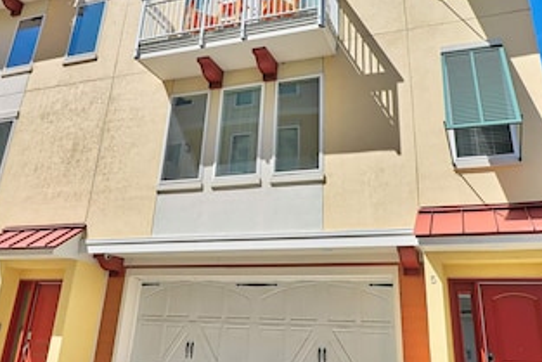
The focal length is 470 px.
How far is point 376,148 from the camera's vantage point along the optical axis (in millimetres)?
8618

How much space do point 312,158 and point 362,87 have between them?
171cm

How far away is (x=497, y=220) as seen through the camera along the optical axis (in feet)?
23.2

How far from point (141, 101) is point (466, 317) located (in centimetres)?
807

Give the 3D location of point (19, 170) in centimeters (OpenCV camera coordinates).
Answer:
(-606, -32, 1179)

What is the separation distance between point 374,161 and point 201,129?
3.85 meters

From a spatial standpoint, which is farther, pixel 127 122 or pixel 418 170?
pixel 127 122

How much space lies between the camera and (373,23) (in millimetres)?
9371

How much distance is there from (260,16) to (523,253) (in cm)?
633

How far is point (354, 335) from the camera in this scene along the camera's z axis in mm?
9129

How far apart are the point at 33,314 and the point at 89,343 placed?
1.73 m

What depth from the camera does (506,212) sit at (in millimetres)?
7329

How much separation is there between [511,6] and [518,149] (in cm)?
284

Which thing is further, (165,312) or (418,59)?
(165,312)

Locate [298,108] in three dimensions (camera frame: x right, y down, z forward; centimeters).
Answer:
(58, -151, 950)

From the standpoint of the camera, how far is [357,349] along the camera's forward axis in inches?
357

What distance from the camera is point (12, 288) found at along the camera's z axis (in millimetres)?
10801

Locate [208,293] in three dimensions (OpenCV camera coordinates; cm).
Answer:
(-129, 232, 1043)

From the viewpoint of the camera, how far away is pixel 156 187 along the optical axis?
1014cm

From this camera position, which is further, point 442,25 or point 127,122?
point 127,122

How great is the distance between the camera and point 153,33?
10.4m
